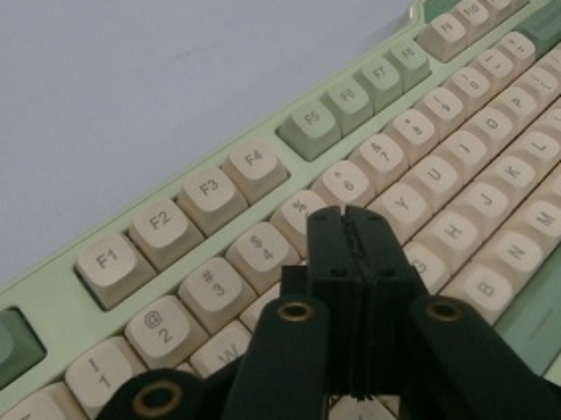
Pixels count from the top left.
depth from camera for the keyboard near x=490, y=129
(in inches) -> 6.6 inches
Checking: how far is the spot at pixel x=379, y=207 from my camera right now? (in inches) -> 5.8 inches
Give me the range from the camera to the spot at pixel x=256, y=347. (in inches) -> 2.5 inches
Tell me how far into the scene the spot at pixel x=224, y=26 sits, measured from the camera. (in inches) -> 10.1 inches
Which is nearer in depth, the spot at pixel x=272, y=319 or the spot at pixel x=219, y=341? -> the spot at pixel x=272, y=319
